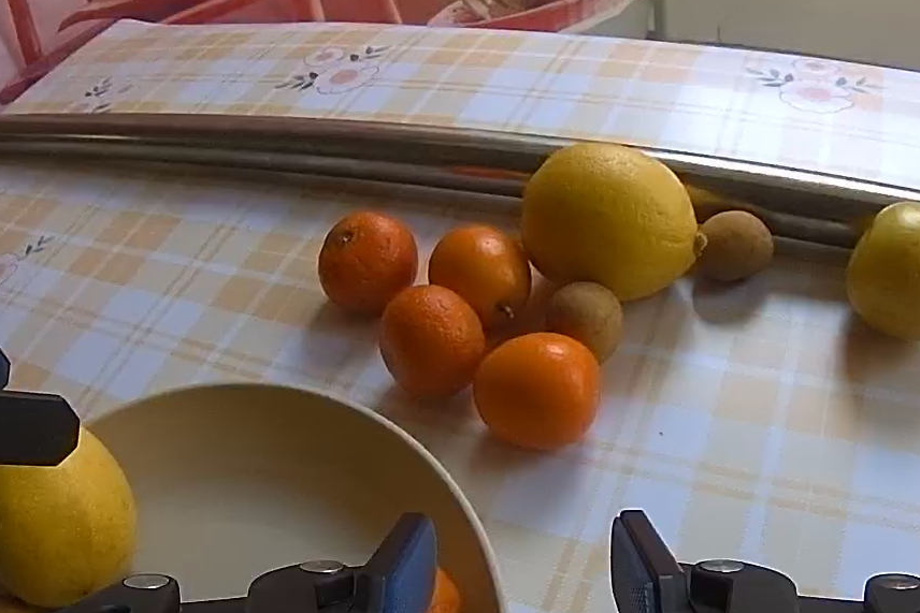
[request] Would the orange located at (534, 389) make it through a 8.9 cm-wide passage? Write 1 for yes and 0 for no.
[reply] 1
[request] How much distance separates the camera from the plate located at (247, 481) in cm? A rough figure will do. Digits only.
[reply] 25
[request] Checking: how far is the lemon located at (56, 529) from the orange located at (534, 389) in cm? A rough figure will do. Digits only.
[reply] 15
